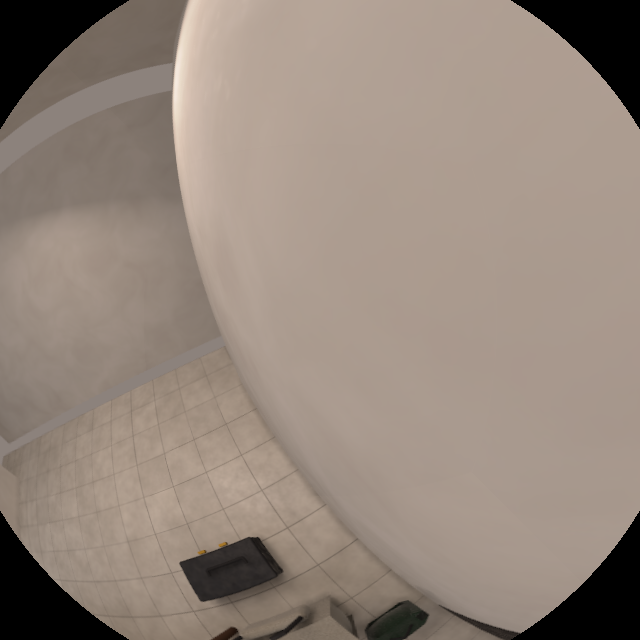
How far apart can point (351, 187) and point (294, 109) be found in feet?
0.24

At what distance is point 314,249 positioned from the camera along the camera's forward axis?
0.14m

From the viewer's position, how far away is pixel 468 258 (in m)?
0.07

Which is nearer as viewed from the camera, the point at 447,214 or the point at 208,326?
the point at 447,214

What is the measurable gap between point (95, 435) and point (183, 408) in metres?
1.14

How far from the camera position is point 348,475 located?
0.31 meters

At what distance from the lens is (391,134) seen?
6.5 centimetres

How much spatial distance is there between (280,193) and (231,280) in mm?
309

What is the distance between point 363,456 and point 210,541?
4.863 feet

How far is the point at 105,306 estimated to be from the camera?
54.99 inches

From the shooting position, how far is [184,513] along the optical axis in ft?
2.88

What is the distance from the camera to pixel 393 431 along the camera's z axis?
0.488 feet

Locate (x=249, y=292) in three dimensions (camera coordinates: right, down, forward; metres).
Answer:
(-0.108, -0.042, 0.330)

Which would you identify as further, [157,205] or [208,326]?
[208,326]

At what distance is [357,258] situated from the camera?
114 mm

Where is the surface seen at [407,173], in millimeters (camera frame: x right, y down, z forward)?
(34, -57, 69)

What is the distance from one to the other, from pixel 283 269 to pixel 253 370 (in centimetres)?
55.7

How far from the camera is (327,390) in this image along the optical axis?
8.77 inches

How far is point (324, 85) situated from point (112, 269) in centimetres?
223.3

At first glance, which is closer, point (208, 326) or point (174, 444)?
point (174, 444)

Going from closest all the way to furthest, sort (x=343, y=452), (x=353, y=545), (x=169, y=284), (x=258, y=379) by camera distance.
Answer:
(x=343, y=452) < (x=258, y=379) < (x=353, y=545) < (x=169, y=284)

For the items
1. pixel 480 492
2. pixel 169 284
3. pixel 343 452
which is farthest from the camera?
pixel 169 284

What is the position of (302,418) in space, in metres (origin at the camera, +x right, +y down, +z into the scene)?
(-0.032, 0.179, 0.381)
